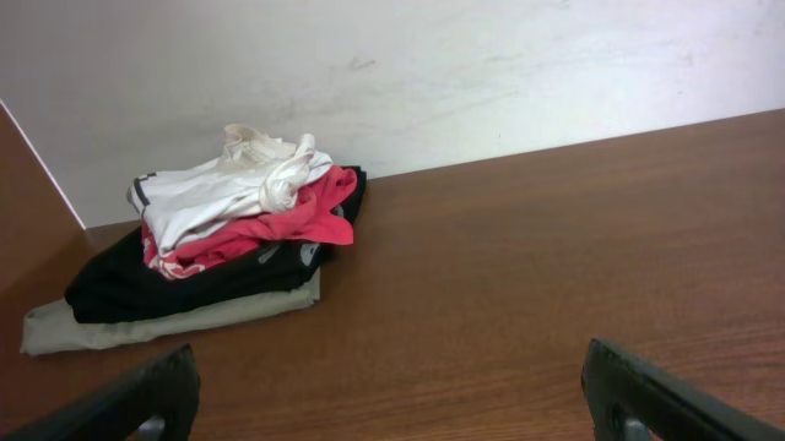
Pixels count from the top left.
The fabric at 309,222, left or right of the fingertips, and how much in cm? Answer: Left: 8.6 centimetres.
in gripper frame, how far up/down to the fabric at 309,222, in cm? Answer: Down: 10.7 centimetres.
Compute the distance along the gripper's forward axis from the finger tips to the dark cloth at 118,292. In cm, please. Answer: 23.9 centimetres.
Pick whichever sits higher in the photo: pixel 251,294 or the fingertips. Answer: Pixel 251,294.
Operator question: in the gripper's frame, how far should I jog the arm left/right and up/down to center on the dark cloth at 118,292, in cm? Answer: Left: 26.5 centimetres; down: 15.6 centimetres.
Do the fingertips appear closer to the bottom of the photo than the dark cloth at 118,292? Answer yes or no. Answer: Yes.
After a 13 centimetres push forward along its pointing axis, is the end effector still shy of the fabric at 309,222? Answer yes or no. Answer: Yes.
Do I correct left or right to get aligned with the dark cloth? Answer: Left.
